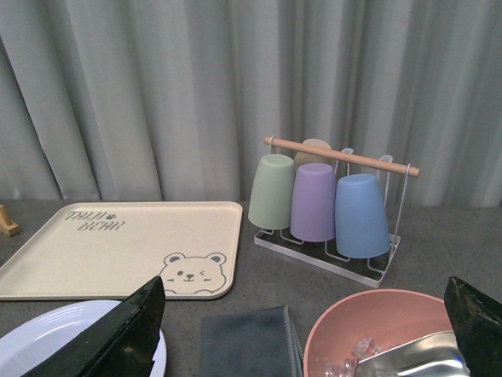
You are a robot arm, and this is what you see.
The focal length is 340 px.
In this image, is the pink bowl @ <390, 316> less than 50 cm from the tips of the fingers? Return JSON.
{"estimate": true}
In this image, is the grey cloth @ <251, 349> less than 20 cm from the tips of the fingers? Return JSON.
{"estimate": false}
